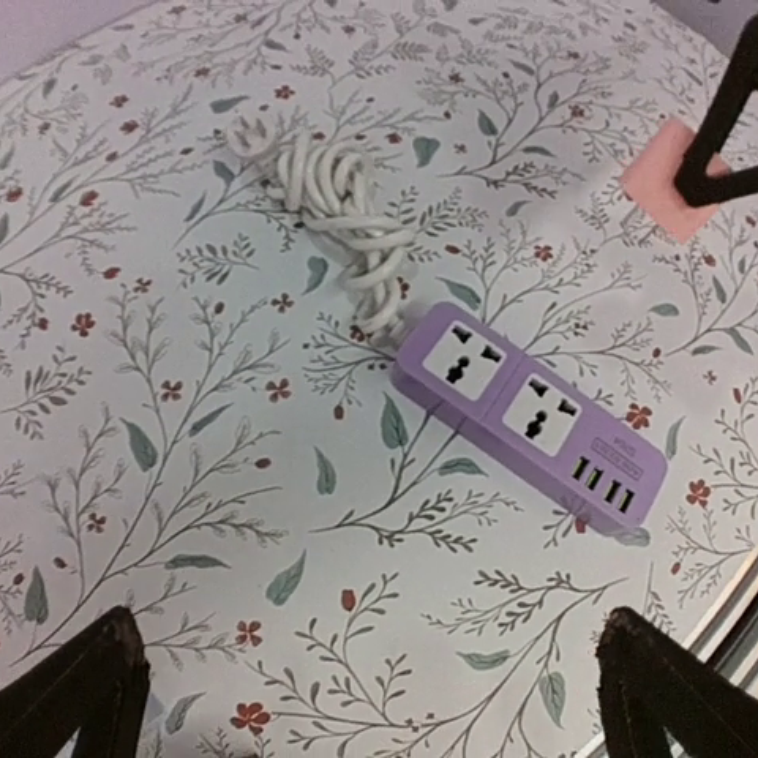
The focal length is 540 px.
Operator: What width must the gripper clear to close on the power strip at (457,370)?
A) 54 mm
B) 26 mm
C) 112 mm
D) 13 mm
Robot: A)
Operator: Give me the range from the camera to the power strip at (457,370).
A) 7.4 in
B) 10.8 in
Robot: B)
